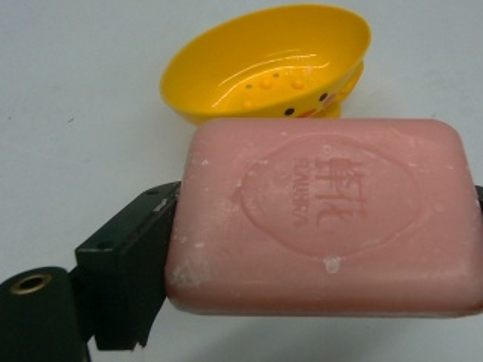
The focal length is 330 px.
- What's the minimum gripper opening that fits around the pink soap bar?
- The physical width of the pink soap bar comes out to 4.9 cm.
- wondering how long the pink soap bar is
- Measured along its longest side, the pink soap bar is about 7.3 cm.
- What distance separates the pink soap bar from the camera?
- The photo places the pink soap bar at a depth of 7.6 cm.
